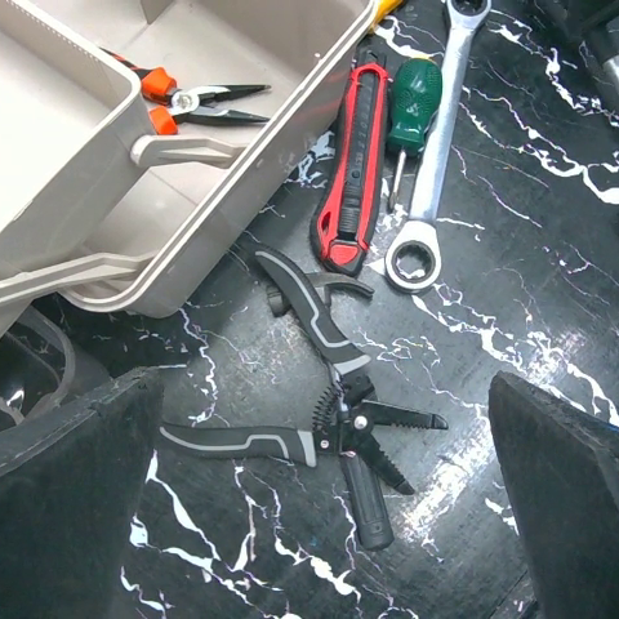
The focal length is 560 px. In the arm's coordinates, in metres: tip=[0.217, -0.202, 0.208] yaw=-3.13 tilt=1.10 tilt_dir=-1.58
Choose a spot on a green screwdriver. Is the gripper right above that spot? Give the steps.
Green screwdriver: pixel (415, 84)
Where the gripper would land: (311, 414)
Error right in the picture ≈ 0.063 m
Error up in the picture ≈ 0.205 m
Picture right, in the arm's axes = (cos(yaw), sin(yaw)) = (cos(-3.13), sin(-3.13)) = (-1.000, -0.012)
Picture up, in the arm's axes = (-sin(yaw), cos(yaw)) = (0.012, -1.000)
Move = error right × picture right + error up × picture up = 0.063 × (-1.000, -0.012) + 0.205 × (0.012, -1.000) = (-0.061, -0.206) m
New position = tip + move = (0.217, -0.202) + (-0.061, -0.206) = (0.156, -0.408) m
Distance to move = √((-0.061)² + (-0.206)²) = 0.215 m
Lined up (within 0.02 m)? 0.215 ≥ 0.02, so no
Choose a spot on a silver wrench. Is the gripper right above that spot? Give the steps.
Silver wrench: pixel (415, 244)
Where the gripper would land: (311, 414)
Error right in the picture ≈ 0.064 m
Error up in the picture ≈ 0.106 m
Picture right, in the arm's axes = (cos(yaw), sin(yaw)) = (cos(-3.13), sin(-3.13)) = (-1.000, -0.012)
Picture up, in the arm's axes = (-sin(yaw), cos(yaw)) = (0.012, -1.000)
Move = error right × picture right + error up × picture up = 0.064 × (-1.000, -0.012) + 0.106 × (0.012, -1.000) = (-0.063, -0.107) m
New position = tip + move = (0.217, -0.202) + (-0.063, -0.107) = (0.154, -0.309) m
Distance to move = √((-0.063)² + (-0.107)²) = 0.124 m
Lined up (within 0.02 m)? 0.124 ≥ 0.02, so no
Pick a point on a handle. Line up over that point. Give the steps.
Handle: pixel (366, 495)
Where the gripper would land: (311, 414)
Error right in the picture ≈ 0.032 m
Error up in the picture ≈ -0.046 m
Picture right, in the arm's axes = (cos(yaw), sin(yaw)) = (cos(-3.13), sin(-3.13)) = (-1.000, -0.012)
Picture up, in the arm's axes = (-sin(yaw), cos(yaw)) = (0.012, -1.000)
Move = error right × picture right + error up × picture up = 0.032 × (-1.000, -0.012) + (-0.046) × (0.012, -1.000) = (-0.033, 0.046) m
New position = tip + move = (0.217, -0.202) + (-0.033, 0.046) = (0.184, -0.156) m
Distance to move = √((-0.033)² + 0.046²) = 0.057 m
Lined up before the move (within 0.02 m)? 0.057 ≥ 0.02, so no
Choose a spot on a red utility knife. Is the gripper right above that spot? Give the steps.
Red utility knife: pixel (343, 222)
Where the gripper would land: (311, 414)
Error right in the picture ≈ 0.018 m
Error up in the picture ≈ 0.116 m
Picture right, in the arm's axes = (cos(yaw), sin(yaw)) = (cos(-3.13), sin(-3.13)) = (-1.000, -0.012)
Picture up, in the arm's axes = (-sin(yaw), cos(yaw)) = (0.012, -1.000)
Move = error right × picture right + error up × picture up = 0.018 × (-1.000, -0.012) + 0.116 × (0.012, -1.000) = (-0.017, -0.116) m
New position = tip + move = (0.217, -0.202) + (-0.017, -0.116) = (0.200, -0.318) m
Distance to move = √((-0.017)² + (-0.116)²) = 0.117 m
Lined up (within 0.02 m)? 0.117 ≥ 0.02, so no
